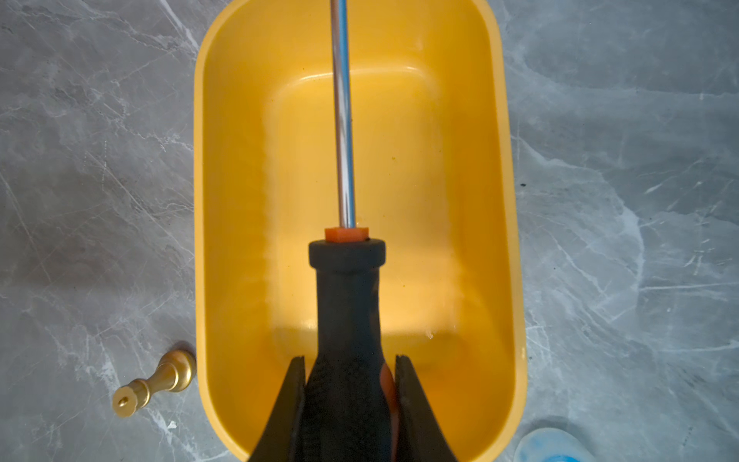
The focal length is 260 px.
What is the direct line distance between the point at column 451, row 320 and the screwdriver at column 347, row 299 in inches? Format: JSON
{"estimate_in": 5}
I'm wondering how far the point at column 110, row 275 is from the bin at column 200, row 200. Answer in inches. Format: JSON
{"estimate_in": 6}
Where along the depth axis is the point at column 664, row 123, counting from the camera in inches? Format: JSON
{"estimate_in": 7}
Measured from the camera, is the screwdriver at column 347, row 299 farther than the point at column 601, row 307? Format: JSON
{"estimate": false}
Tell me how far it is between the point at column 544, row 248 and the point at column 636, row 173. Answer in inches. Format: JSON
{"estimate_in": 3}
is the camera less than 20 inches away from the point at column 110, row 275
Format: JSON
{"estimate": true}
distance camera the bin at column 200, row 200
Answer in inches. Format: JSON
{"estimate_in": 6}
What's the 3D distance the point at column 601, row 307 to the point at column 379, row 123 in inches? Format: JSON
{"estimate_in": 8}
